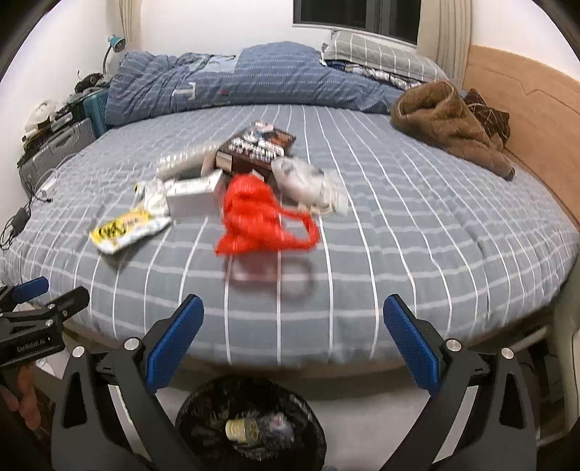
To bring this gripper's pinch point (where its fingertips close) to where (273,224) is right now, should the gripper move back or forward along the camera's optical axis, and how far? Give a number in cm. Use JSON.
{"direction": "forward", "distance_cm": 3.6}

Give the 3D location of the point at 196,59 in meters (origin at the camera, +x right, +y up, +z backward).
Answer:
(-0.498, 0.892, -0.782)

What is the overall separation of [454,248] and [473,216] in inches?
4.45

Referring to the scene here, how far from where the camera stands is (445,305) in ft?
0.660

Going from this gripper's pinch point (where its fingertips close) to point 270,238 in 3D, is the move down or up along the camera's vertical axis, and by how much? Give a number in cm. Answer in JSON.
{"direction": "up", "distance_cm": 3.5}

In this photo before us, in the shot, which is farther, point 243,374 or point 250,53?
point 250,53

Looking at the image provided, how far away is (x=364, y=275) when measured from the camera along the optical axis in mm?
223

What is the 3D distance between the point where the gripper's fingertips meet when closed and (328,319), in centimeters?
8.5

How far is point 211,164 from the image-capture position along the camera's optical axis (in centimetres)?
30.0

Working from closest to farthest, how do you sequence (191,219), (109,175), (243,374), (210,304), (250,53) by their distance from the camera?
(210,304), (191,219), (243,374), (109,175), (250,53)

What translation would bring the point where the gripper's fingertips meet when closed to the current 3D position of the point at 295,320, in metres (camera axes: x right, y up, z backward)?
(-0.001, -0.041, -0.065)

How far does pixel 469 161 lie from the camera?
501mm

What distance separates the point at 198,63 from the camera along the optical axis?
76.6cm

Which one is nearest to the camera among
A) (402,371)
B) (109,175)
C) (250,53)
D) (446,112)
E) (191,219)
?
(191,219)

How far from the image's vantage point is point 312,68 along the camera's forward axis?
746 mm

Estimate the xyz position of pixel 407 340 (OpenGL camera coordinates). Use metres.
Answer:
(0.048, -0.045, -0.080)

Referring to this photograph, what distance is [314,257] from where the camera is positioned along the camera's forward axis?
229mm

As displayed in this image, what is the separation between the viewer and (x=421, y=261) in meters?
0.237

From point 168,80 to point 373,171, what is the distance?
1032 millimetres

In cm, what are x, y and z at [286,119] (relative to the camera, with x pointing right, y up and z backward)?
(-3.0, 38.6, -66.8)

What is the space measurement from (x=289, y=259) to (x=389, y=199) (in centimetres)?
20.3

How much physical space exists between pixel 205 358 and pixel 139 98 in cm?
113.3

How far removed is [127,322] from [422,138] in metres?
0.827

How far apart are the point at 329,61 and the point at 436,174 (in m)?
0.756

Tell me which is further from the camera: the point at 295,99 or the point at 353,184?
the point at 295,99

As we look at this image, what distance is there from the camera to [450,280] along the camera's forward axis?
21.7cm

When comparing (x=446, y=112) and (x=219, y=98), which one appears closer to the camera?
(x=446, y=112)
